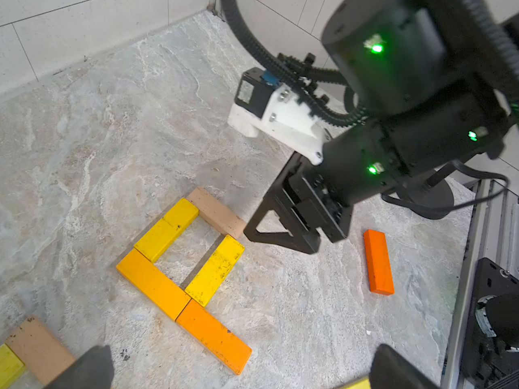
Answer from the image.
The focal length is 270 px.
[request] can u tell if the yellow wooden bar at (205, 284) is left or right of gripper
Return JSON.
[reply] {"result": "left"}
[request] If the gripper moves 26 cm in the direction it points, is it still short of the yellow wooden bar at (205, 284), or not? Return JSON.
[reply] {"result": false}
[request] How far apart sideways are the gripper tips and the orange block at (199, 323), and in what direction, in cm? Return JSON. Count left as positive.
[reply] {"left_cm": 4.5}
